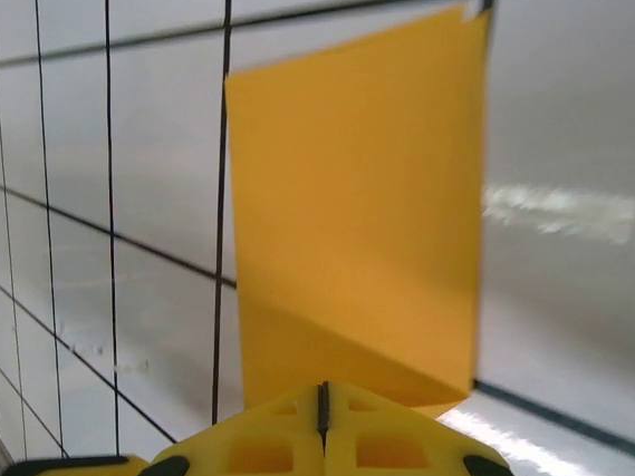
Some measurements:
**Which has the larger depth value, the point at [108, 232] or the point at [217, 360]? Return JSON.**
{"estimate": "point at [108, 232]"}

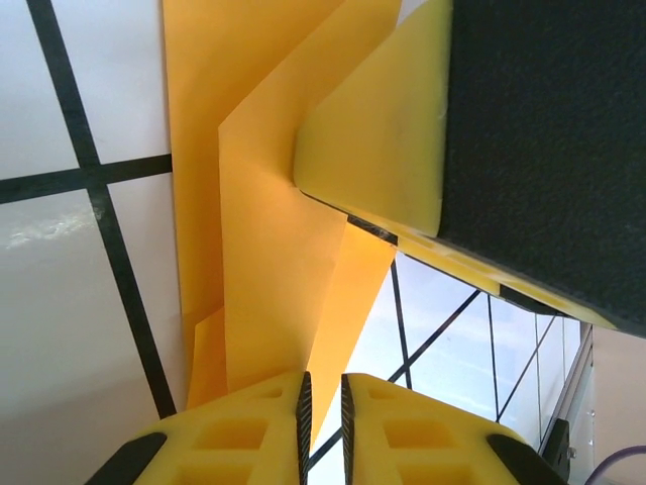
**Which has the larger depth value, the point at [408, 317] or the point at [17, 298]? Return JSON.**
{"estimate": "point at [408, 317]"}

